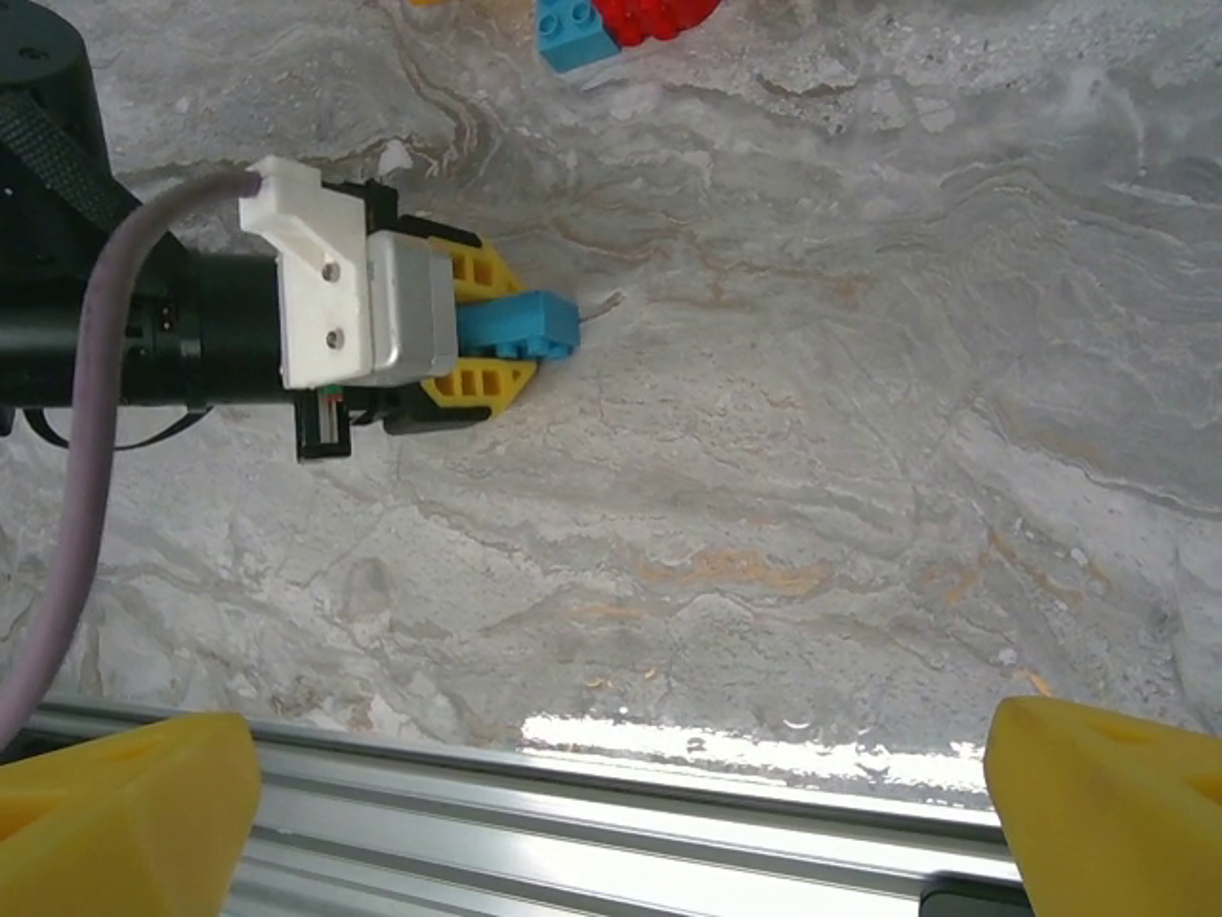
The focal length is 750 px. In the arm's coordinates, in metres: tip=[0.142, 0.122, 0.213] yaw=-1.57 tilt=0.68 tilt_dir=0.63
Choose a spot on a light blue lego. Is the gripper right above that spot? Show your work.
Light blue lego: pixel (575, 39)
Spot straight below the gripper: (856, 594)
Gap right in the picture ≈ -0.100 m
Gap up in the picture ≈ 0.235 m
Picture right, in the arm's axes = (cos(yaw), sin(yaw)) = (cos(-1.57), sin(-1.57)) = (0.001, -1.000)
Picture up, in the arm's axes = (-sin(yaw), cos(yaw)) = (1.000, 0.001)
Move = gap right × picture right + gap up × picture up = -0.100 × (0.001, -1.000) + 0.235 × (1.000, 0.001) = (0.235, 0.100) m
Goal = tip + move = (0.142, 0.122) + (0.235, 0.100) = (0.377, 0.222) m
Distance to move = √(0.235² + 0.100²) = 0.255 m
Lined up (within 0.02 m)? 0.255 ≥ 0.02, so no
